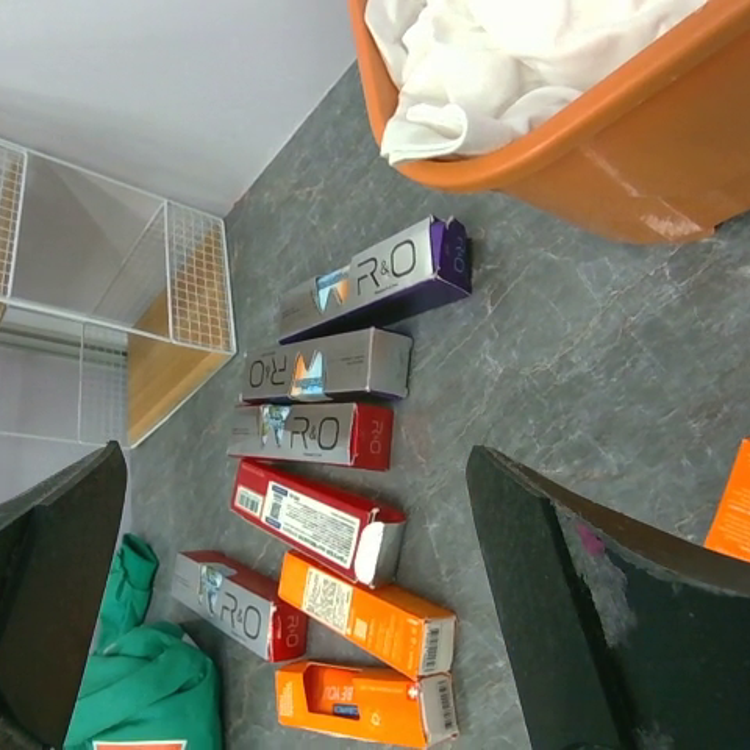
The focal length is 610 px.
What would you say the width of the red carton located at (349, 532) is? Measure in centimeters. A rough figure will do. Format: JSON
Answer:
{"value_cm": 6}
how far away is the red carton located at (349, 532) from the camera in this shot
Measure in centimeters. A rough figure will do. Format: JSON
Answer:
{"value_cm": 44}
What is the depth value of the green cloth located at (147, 686)? Measure in centimeters. A rough figure will do. Format: JSON
Answer:
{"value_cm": 57}
Could you work out the distance between the red carton located at (349, 532) and the green cloth located at (147, 686)? Measure in centimeters. A rough figure will do. Format: JSON
Answer:
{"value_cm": 29}
